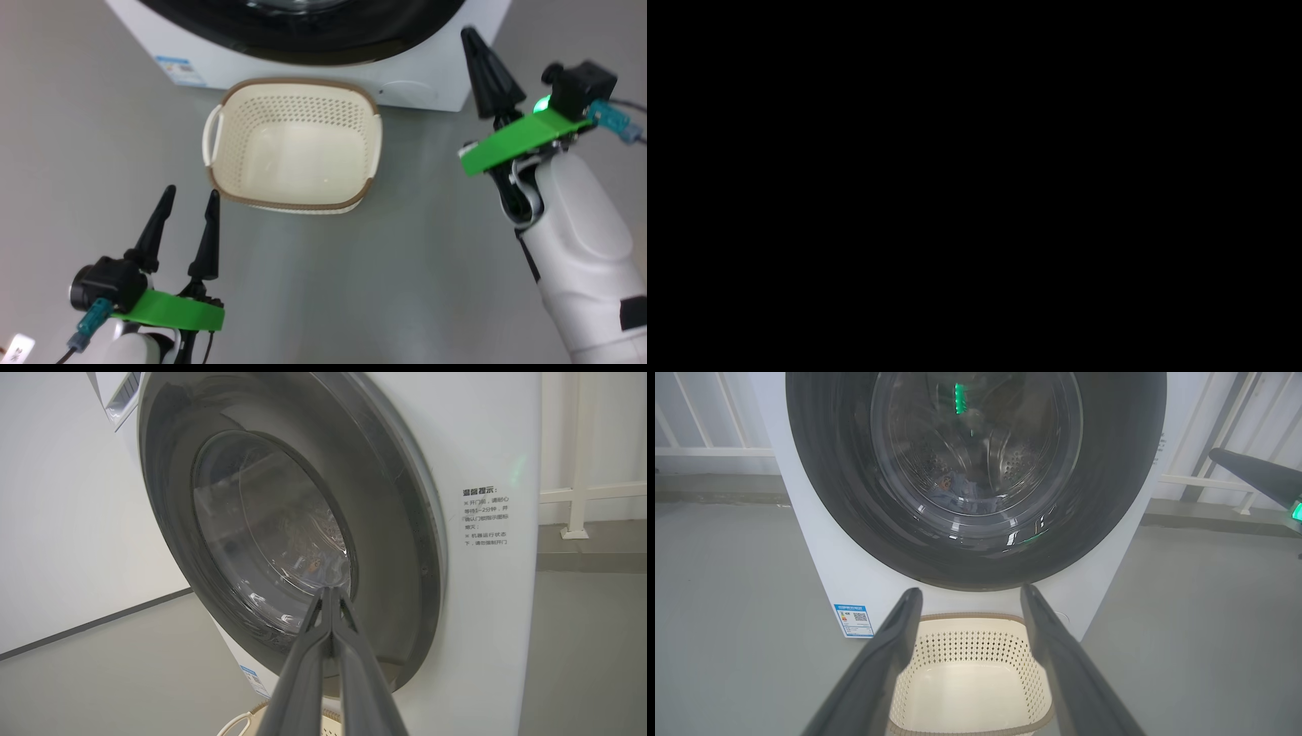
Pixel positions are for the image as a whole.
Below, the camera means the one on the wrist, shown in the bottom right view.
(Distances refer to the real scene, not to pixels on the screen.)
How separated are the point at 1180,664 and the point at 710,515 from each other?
1.705 metres

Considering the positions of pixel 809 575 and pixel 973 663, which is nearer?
pixel 973 663

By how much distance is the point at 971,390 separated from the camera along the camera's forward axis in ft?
1.103

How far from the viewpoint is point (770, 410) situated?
30.7cm

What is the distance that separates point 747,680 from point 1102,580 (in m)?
0.746

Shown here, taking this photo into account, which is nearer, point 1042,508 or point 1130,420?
point 1130,420

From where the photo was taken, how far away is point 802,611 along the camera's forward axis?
64.1 cm

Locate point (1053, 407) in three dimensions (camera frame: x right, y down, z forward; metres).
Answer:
(0.102, -0.192, 0.331)

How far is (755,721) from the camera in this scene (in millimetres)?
419

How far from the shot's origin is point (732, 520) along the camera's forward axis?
0.942 meters

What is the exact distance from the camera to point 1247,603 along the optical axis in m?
0.771

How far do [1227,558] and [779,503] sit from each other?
1.940m

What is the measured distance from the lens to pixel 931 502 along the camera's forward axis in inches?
16.29

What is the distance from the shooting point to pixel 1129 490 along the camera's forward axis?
0.340 m

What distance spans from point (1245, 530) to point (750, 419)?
94.22 inches

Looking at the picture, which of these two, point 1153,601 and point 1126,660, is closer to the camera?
point 1126,660

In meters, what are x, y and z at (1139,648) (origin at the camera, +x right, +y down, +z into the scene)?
(0.402, 0.250, 0.606)
